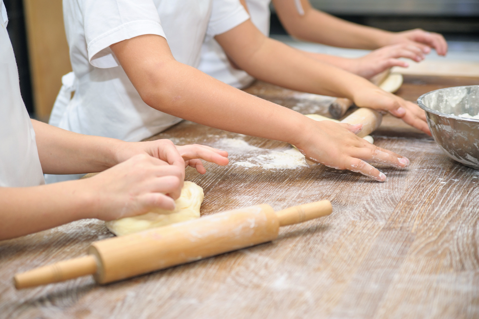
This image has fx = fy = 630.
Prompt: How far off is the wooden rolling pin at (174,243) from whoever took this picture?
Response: 73 cm

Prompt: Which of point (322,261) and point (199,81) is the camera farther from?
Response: Point (199,81)

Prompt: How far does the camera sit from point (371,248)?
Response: 78 cm

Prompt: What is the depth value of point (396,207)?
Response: 86 cm

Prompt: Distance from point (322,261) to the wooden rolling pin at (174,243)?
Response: 18 cm

